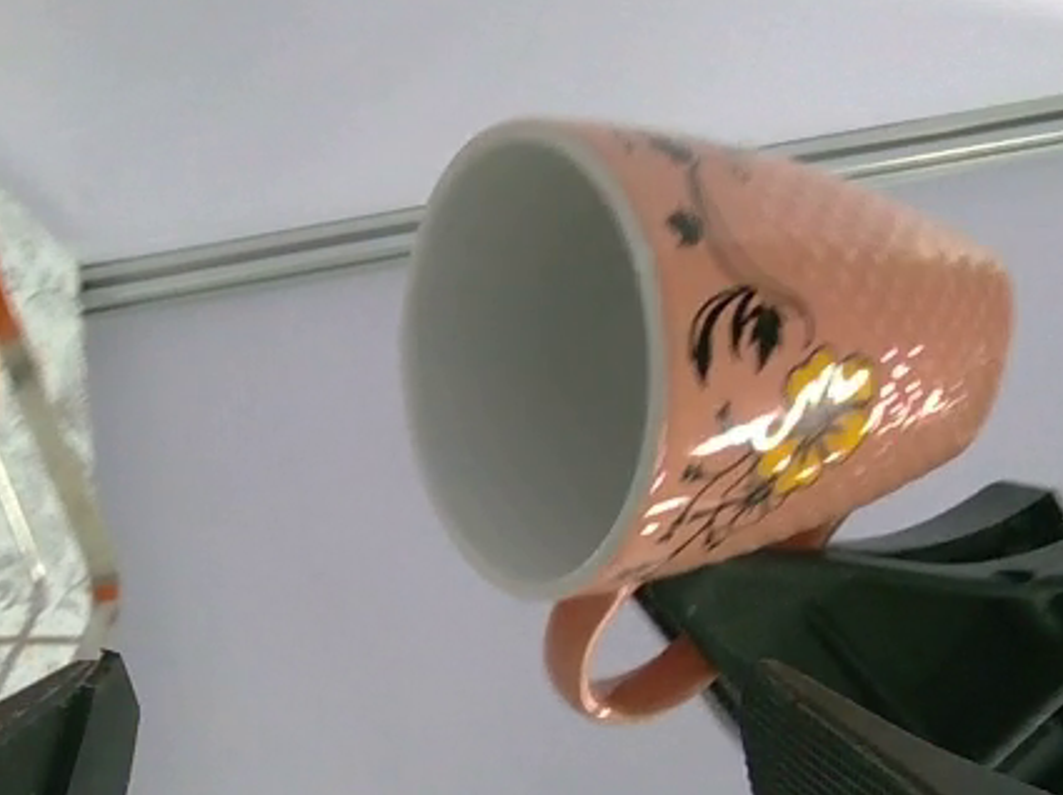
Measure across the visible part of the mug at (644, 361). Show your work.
Actual size ≈ 9.2 cm
Edge pixels: (452, 539), (840, 181)
Size in the image = √((840 − 452)² + (539 − 181)²) = 528 px
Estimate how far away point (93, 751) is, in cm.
13.2
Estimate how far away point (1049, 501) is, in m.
0.260
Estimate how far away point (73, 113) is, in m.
0.630
